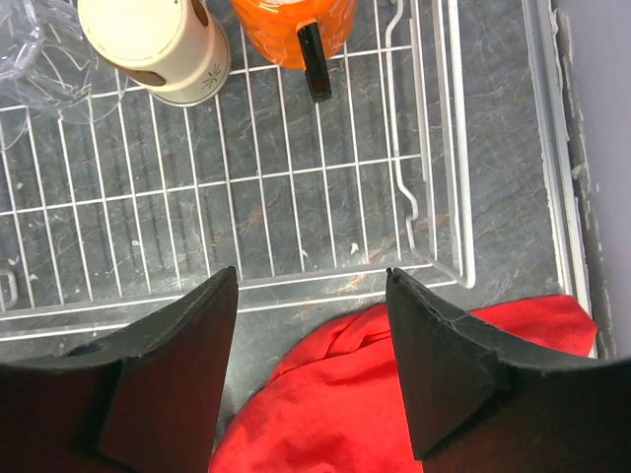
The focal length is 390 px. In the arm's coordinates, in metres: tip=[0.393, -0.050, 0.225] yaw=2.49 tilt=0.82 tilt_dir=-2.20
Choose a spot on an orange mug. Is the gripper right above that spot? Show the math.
Orange mug: at (297, 33)
Spot straight below the gripper: (317, 240)
Gap right in the picture ≈ -0.011 m
Gap up in the picture ≈ 0.136 m
Picture right, in the arm's axes = (cos(yaw), sin(yaw)) = (cos(2.49), sin(2.49)) = (-0.795, 0.606)
Picture up, in the arm's axes = (-sin(yaw), cos(yaw)) = (-0.606, -0.795)
Move = gap right · picture right + gap up · picture up = -0.011 · (-0.795, 0.606) + 0.136 · (-0.606, -0.795) = (-0.074, -0.115) m
Target = tip + move = (0.393, -0.050) + (-0.074, -0.115) = (0.319, -0.165) m
Length of the move = √((-0.074)² + (-0.115)²) = 0.137 m
Lined up (within 0.02 m)? 0.137 ≥ 0.02, so no
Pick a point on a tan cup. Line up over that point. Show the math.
Tan cup: at (168, 43)
Spot straight below the gripper: (317, 240)
Gap right in the picture ≈ -0.085 m
Gap up in the picture ≈ 0.124 m
Picture right, in the arm's axes = (cos(yaw), sin(yaw)) = (cos(2.49), sin(2.49)) = (-0.795, 0.606)
Picture up, in the arm's axes = (-sin(yaw), cos(yaw)) = (-0.606, -0.795)
Move = gap right · picture right + gap up · picture up = -0.085 · (-0.795, 0.606) + 0.124 · (-0.606, -0.795) = (-0.008, -0.150) m
Target = tip + move = (0.393, -0.050) + (-0.008, -0.150) = (0.385, -0.200) m
Length of the move = √((-0.008)² + (-0.150)²) = 0.150 m
Lined up to begin with (within 0.02 m)? 0.150 ≥ 0.02, so no
